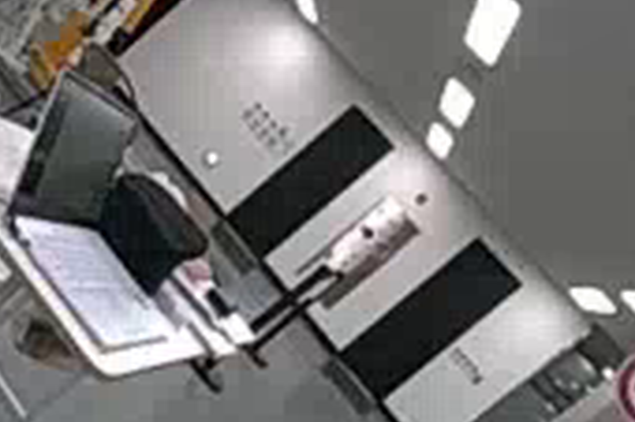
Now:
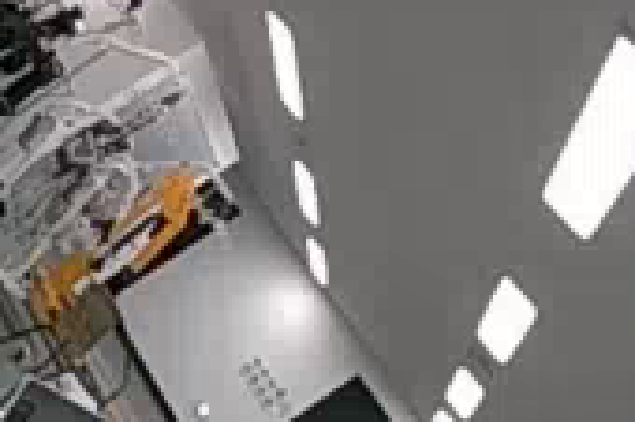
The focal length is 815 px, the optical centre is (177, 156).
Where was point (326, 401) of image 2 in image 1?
[327, 133]
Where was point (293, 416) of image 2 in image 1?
[296, 151]
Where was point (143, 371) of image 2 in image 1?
[150, 130]
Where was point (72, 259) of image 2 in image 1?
[65, 27]
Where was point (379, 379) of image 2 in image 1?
[374, 104]
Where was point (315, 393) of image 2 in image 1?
[316, 128]
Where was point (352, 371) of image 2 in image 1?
[349, 102]
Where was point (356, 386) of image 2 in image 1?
[354, 115]
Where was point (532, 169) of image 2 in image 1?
out of view
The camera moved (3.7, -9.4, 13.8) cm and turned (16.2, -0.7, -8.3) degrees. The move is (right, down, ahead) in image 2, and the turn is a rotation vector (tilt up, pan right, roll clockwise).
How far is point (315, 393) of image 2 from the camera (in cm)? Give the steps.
Match in image 1: (316, 128)
Lens distortion: small
With the camera's turn undone = (316, 128) rotated by (-16.2, 0.7, 8.3) degrees = (317, 384)
Disparity in y = 384 - 393 = -9 px, too small to triangulate
Depth ≈ 861.6 cm
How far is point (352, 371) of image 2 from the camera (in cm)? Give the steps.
Match in image 1: (349, 102)
Lens distortion: small
With the camera's turn undone = (349, 102) rotated by (-16.2, 0.7, 8.3) degrees = (353, 362)
Disparity in y = 362 - 371 = -9 px, too small to triangulate
Depth ≈ 867.4 cm
